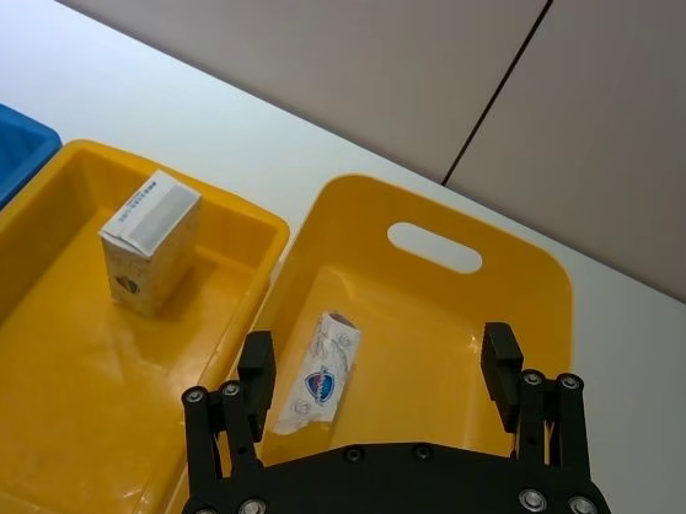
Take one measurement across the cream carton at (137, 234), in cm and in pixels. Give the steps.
Real size ≈ 5.1 cm
Opposite edges: (107, 222), (179, 253)
Apparent size = √((179 − 107)² + (253 − 222)²) = 78 px
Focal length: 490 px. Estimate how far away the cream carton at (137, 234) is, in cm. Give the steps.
Depth = focal length × real size ÷ apparent size = 490 × 5.1 ÷ 78 = 32.0 cm
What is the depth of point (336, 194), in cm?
35.3
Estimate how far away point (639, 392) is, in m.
0.464
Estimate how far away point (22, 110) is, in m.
0.430
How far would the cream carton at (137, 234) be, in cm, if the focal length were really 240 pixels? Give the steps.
Depth = focal length × real size ÷ apparent size = 240 × 5.1 ÷ 78 = 15.7 cm
